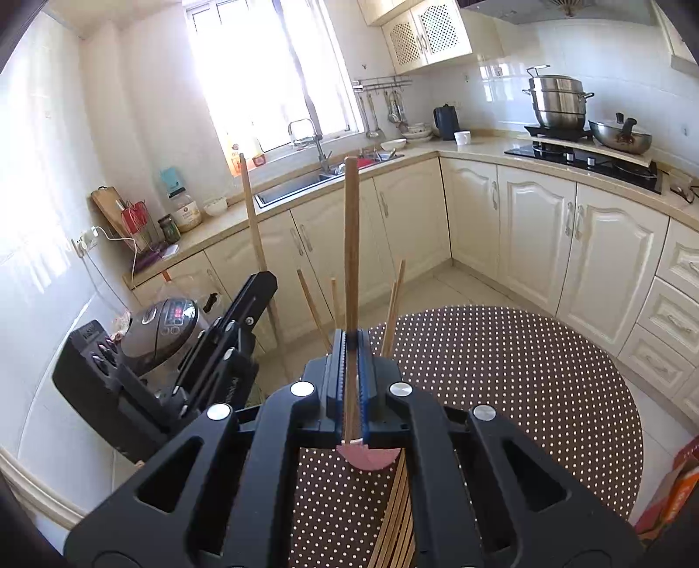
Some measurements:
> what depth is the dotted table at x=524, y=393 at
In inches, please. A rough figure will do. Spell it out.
Eleven inches
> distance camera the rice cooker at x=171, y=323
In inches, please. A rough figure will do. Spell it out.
Twenty-one inches
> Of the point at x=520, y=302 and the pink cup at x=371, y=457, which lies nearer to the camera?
The pink cup at x=371, y=457
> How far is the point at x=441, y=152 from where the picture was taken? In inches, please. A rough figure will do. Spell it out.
Fifty inches
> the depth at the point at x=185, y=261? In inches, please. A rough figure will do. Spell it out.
Thirty-nine inches
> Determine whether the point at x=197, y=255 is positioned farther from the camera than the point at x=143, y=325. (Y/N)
Y
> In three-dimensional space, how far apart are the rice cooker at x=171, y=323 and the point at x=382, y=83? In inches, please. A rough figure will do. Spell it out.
Seventy-two inches
